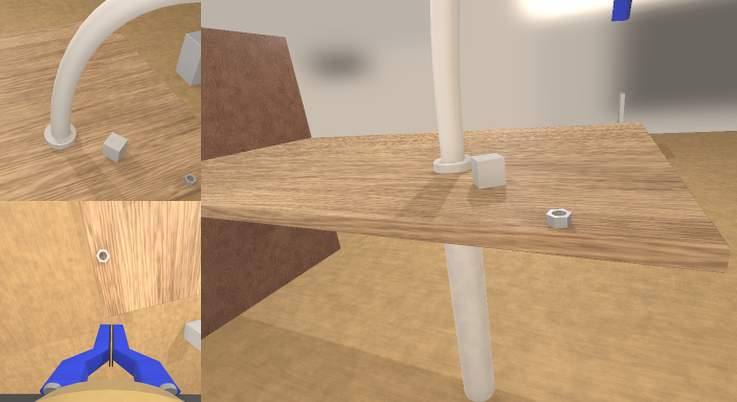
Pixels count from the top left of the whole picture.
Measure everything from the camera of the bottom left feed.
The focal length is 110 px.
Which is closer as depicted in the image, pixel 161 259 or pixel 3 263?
pixel 161 259

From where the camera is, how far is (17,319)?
0.988m

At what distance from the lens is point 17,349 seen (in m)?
1.087

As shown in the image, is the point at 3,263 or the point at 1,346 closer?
the point at 3,263

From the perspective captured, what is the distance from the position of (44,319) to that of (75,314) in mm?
256

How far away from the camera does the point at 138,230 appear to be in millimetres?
242

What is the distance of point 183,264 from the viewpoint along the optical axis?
0.914ft

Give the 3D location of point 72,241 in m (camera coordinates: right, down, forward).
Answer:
(-0.192, -0.425, 0.824)

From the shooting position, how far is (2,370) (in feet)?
3.762

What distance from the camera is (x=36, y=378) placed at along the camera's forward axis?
122.7cm

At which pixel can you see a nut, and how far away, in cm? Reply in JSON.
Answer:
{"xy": [107, 255], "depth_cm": 24.3}

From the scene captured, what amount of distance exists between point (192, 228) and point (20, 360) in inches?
58.61

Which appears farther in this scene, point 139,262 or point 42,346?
point 42,346

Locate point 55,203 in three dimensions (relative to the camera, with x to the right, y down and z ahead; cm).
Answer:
(-27.8, -61.8, 74.4)

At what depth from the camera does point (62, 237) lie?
811 mm

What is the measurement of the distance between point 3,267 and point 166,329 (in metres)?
1.554

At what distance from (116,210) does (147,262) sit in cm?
13.0

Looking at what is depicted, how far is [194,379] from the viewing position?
1.615 metres
